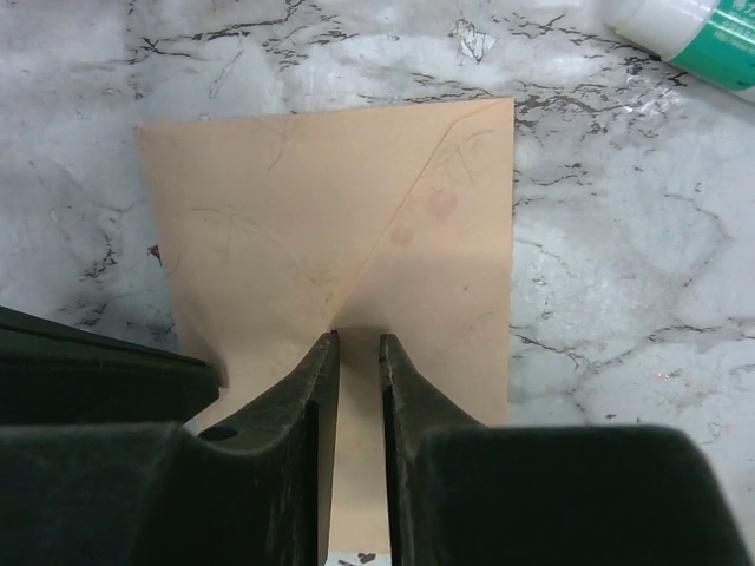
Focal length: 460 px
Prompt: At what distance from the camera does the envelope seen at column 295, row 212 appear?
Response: The distance between the lens and the envelope is 14.2 centimetres.

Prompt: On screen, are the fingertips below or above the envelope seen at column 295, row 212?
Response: The fingertips appear below the envelope seen at column 295, row 212 in the image.

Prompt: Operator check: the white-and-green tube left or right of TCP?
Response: With the gripper as reference, the white-and-green tube sits to the right.

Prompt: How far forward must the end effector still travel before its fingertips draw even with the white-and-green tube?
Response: Depth-wise, along the approach, the white-and-green tube lies in front of the fingers by 2.7 centimetres.

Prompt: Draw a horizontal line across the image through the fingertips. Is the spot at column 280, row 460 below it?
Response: Yes.

